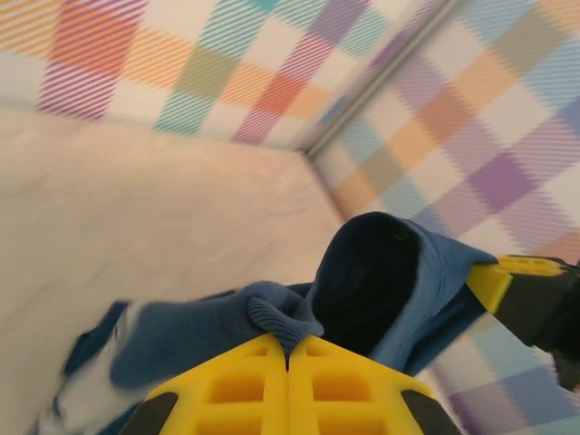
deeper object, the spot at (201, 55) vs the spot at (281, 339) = spot at (201, 55)
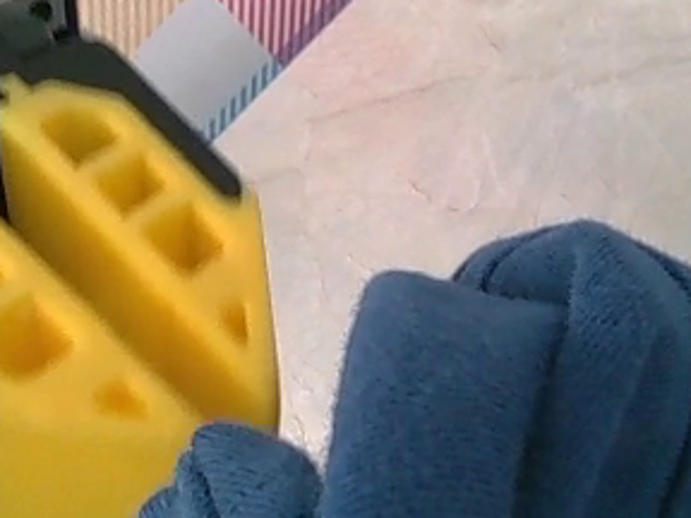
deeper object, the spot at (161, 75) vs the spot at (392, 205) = spot at (161, 75)
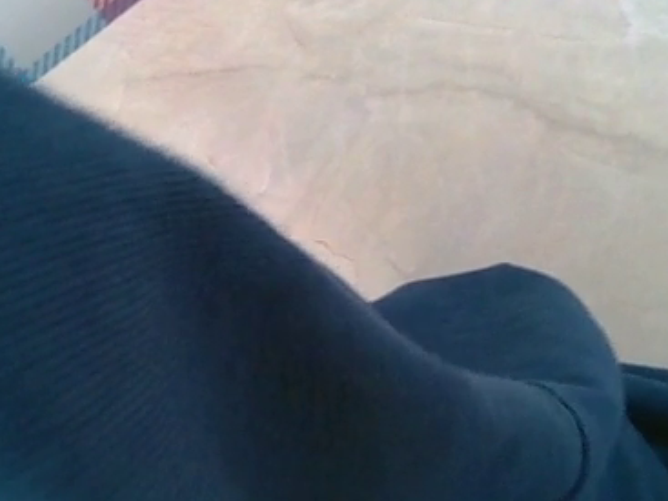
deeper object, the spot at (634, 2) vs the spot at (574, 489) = spot at (634, 2)
